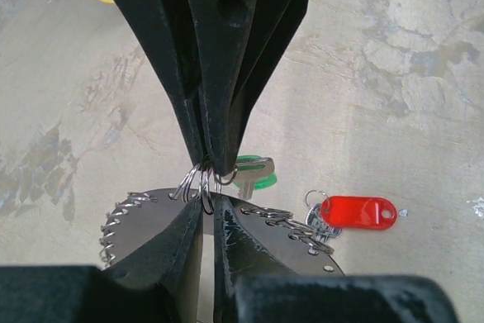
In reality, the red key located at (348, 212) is 0.8 in wide.
